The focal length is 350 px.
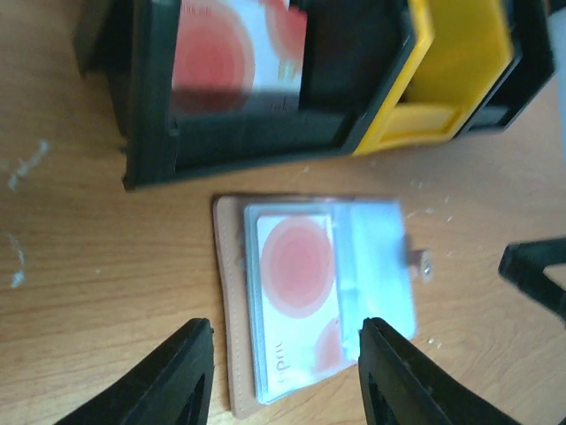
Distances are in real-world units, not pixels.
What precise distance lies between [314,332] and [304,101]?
0.418 ft

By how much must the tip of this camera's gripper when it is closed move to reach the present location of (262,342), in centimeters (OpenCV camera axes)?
(-1.0, 2.6, 6.9)

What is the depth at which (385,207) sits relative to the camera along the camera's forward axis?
0.787 feet

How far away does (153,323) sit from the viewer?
0.146m

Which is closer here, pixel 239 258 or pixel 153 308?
pixel 153 308

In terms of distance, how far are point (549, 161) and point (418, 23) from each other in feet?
1.735

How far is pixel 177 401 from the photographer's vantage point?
73mm

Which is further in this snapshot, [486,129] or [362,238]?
[486,129]

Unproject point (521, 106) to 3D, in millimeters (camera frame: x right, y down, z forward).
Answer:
(224, -99, 318)

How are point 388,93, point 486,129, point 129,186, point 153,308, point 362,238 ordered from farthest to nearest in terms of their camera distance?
point 486,129, point 362,238, point 388,93, point 153,308, point 129,186

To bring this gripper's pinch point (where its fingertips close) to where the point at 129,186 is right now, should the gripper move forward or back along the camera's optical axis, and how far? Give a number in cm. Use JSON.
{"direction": "forward", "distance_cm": 2.4}

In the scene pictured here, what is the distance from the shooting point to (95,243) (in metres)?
0.136

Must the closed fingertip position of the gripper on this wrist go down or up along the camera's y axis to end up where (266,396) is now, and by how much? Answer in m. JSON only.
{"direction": "down", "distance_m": 0.051}

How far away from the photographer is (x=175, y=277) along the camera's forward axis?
154 millimetres

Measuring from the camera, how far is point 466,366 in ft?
1.016

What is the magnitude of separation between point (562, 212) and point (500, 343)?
326 millimetres

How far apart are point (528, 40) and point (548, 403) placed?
42.4 centimetres

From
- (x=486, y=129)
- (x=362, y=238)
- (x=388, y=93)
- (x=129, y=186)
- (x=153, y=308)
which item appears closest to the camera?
(x=129, y=186)

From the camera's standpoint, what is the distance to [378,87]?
0.163 m

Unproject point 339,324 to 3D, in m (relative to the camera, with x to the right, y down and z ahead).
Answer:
(0.034, 0.063, 0.197)

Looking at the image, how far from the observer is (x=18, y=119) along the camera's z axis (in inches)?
4.88

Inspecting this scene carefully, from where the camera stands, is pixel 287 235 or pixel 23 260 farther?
pixel 287 235

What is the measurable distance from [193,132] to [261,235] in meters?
0.066

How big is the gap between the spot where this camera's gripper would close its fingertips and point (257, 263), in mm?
73

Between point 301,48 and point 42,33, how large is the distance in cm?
11.5

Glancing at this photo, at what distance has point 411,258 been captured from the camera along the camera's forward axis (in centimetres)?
25.4

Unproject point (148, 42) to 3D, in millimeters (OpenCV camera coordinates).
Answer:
(-34, -44, 87)
